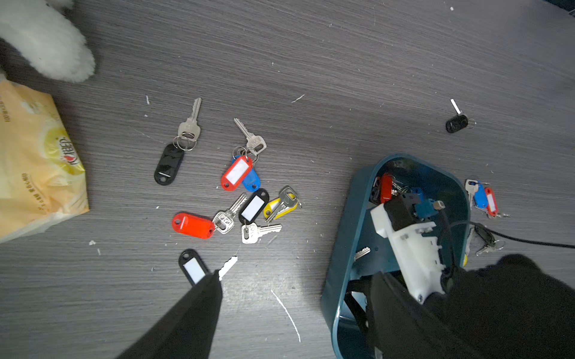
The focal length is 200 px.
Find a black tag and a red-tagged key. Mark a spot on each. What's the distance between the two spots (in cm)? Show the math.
Black tag: pixel (172, 156), depth ≈ 24.0 cm
Red-tagged key: pixel (198, 227), depth ≈ 24.2 cm
Offset in the image plane ≈ 8.6 cm
Depth offset = 24.2 - 24.0 = 0.2 cm
Total distance = √(offset in the image plane² + depth offset²) = √(8.6² + 0.2²) = 8.6 cm
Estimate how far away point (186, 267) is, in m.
0.24
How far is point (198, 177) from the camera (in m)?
0.25
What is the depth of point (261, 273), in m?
0.26
